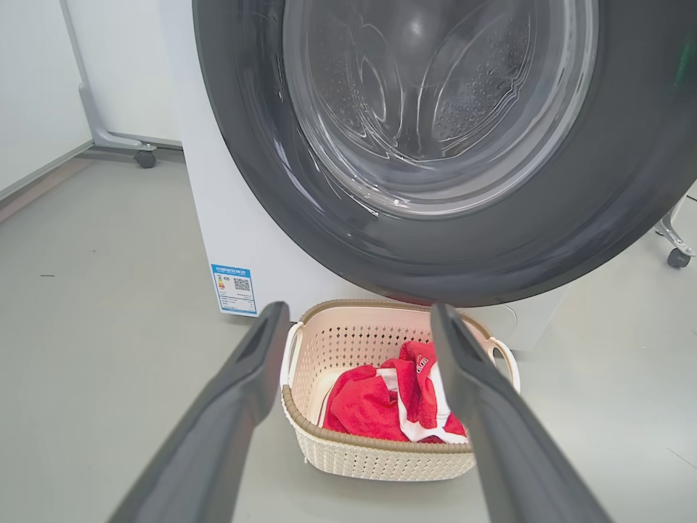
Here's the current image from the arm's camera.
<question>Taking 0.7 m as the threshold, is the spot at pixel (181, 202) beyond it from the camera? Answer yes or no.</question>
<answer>Yes.</answer>
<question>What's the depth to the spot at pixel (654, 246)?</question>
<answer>1.086 m.</answer>
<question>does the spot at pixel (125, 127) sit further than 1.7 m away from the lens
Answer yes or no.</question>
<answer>No.</answer>
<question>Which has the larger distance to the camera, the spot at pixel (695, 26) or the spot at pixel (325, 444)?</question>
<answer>The spot at pixel (325, 444).</answer>
